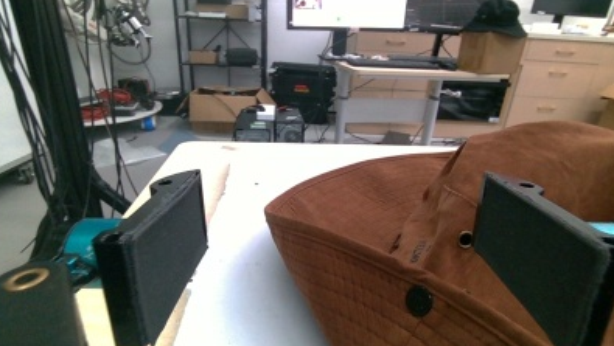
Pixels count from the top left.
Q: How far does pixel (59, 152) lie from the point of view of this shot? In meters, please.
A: 1.033 meters
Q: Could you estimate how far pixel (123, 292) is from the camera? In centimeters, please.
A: 6.3 centimeters
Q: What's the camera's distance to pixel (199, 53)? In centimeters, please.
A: 298.7 centimeters
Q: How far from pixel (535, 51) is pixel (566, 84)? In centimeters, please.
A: 41.1 centimeters
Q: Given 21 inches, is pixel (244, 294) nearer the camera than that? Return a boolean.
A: True
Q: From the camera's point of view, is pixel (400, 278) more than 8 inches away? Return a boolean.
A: False
